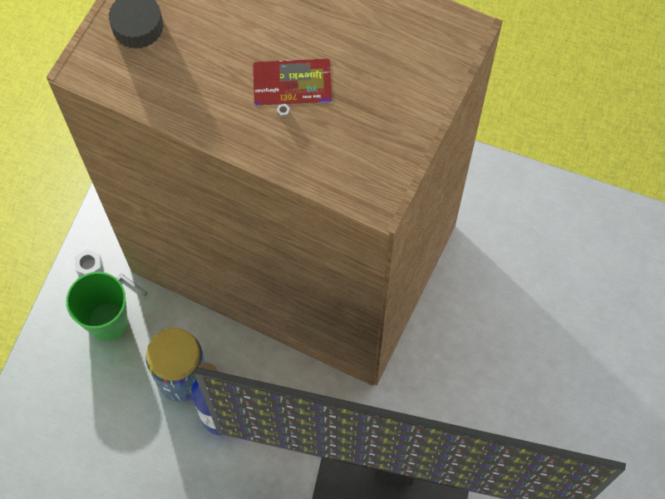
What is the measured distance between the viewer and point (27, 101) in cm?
278.3

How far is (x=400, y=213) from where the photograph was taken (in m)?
1.342

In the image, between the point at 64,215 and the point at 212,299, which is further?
the point at 64,215

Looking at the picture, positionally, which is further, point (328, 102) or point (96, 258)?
point (96, 258)

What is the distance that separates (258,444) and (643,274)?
0.651m

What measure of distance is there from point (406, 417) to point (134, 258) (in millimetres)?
607

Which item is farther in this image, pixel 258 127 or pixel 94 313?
pixel 94 313

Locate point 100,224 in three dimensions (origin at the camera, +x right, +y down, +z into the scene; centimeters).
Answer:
(-36.6, -3.9, 199.9)

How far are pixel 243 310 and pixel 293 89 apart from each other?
0.548 meters

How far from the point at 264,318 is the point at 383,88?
0.556 metres

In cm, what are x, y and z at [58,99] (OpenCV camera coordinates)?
(-31.1, -17.1, 143.7)

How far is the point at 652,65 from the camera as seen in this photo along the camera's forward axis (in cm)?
281.2

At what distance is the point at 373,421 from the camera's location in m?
1.488

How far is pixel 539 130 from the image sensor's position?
2754mm

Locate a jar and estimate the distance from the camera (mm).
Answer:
(174,363), 1786 mm

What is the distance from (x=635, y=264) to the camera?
6.471ft

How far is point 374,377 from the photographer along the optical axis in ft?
6.115

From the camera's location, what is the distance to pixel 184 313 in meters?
1.945

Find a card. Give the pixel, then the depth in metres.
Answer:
(292, 81), 1.400 metres
